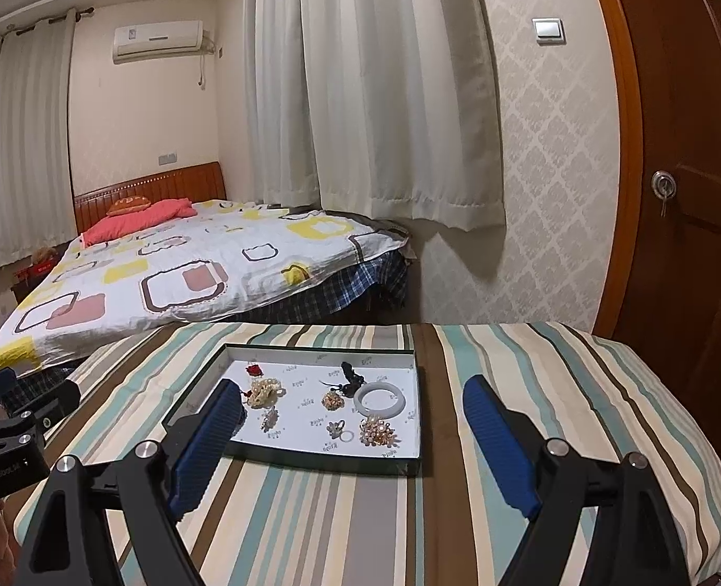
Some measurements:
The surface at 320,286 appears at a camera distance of 40.4 inches.
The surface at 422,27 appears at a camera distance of 27.4 inches.
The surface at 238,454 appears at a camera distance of 13.0 inches.
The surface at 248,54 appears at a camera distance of 56.1 inches.
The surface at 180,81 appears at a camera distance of 80.3 inches.
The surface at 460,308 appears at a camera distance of 43.4 inches.
